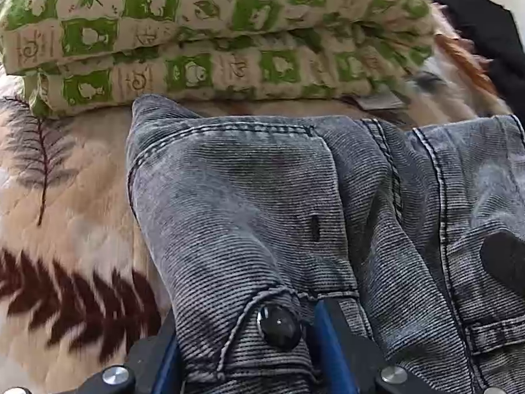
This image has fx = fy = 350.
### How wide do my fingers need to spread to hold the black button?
0.015 metres

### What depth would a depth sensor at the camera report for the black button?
0.093 metres

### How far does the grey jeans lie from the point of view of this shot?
0.134 metres

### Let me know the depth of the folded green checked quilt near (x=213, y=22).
0.263 metres

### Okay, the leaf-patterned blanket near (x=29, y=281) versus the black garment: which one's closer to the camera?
the leaf-patterned blanket

